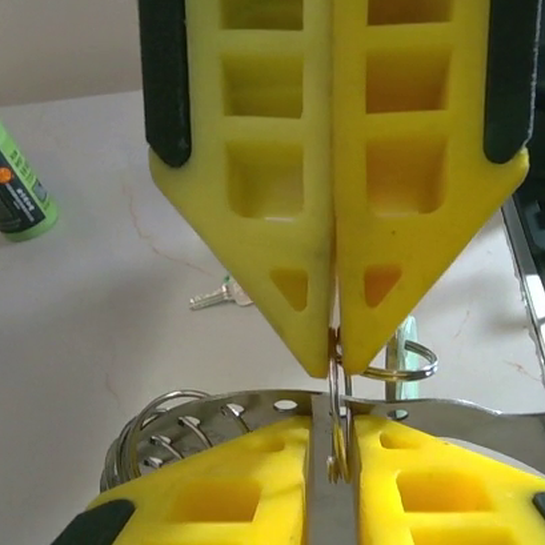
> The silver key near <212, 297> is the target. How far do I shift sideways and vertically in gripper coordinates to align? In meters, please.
left by 0.080, down by 0.117
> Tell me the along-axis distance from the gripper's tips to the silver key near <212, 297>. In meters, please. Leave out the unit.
0.245
